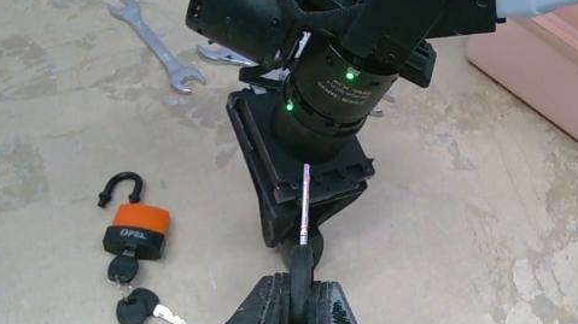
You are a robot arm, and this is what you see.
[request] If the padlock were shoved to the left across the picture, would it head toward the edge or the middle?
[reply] the edge
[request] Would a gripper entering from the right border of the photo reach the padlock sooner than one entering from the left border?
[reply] no
